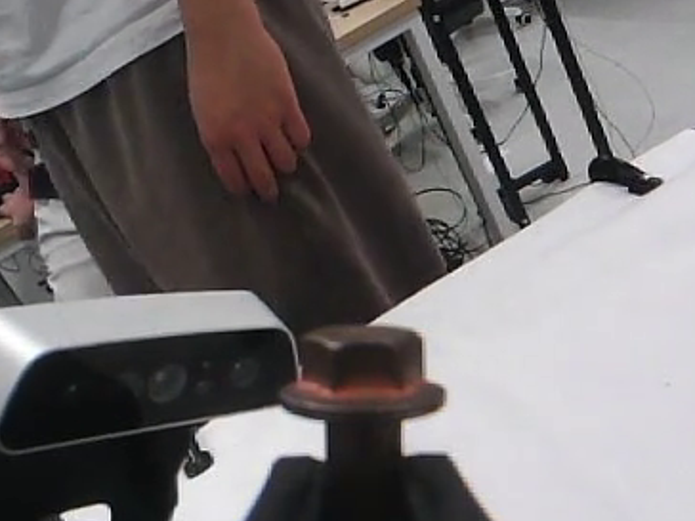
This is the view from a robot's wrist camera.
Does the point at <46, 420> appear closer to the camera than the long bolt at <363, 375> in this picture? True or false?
false
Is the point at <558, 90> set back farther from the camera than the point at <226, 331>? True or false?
true
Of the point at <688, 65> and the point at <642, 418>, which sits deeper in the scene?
the point at <688, 65>
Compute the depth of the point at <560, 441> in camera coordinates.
approximately 21.2 inches
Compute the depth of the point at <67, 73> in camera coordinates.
approximately 33.0 inches
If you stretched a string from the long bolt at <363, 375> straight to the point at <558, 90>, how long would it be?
approximately 119.2 inches
